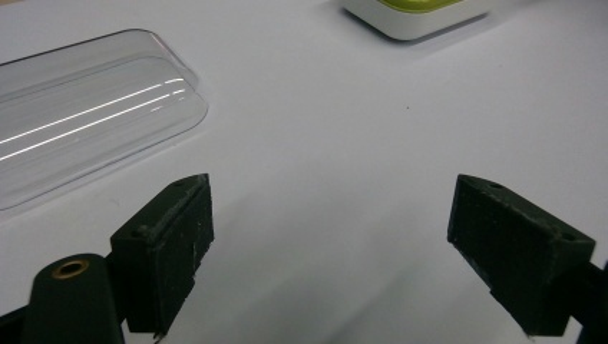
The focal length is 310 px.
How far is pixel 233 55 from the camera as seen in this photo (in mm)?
246

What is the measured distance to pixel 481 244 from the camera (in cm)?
8.4

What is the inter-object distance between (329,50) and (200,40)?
0.354 feet

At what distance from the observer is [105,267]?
6.3 cm

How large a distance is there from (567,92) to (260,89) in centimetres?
22.2

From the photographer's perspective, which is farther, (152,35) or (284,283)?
(152,35)

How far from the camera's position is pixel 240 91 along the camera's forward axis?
219mm

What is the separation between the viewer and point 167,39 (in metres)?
0.259

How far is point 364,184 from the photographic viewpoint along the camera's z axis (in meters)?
0.172

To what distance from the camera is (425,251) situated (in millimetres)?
149

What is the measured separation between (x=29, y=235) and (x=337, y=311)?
0.152 meters

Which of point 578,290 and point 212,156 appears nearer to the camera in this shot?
point 578,290

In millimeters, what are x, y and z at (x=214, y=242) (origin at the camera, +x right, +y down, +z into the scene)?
(-43, 34, 150)

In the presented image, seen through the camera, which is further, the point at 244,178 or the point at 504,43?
the point at 504,43

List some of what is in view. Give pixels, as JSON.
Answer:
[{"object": "clear lid", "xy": [79, 108]}]

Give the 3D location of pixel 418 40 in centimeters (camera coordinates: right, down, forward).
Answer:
(9.7, -11.2, 26.3)

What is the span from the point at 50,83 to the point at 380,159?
218 mm

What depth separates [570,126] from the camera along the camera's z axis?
202 mm
